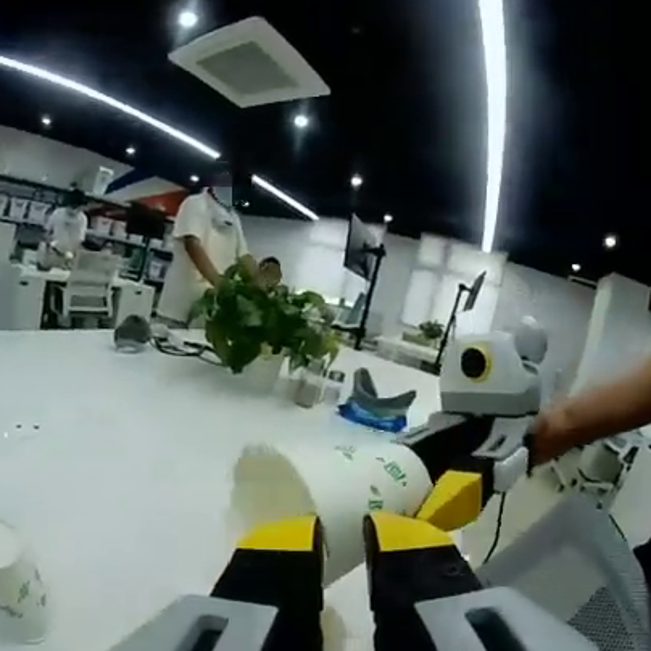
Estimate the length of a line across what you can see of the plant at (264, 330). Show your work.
Real span ~ 20.4 cm
Endpoints: (252, 362), (281, 285)
Apparent span = sqrt((281 - 252)**2 + (362 - 285)**2) = 82 px
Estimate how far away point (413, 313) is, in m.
5.772
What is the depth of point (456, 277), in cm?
560.4
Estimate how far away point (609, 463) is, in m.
2.310
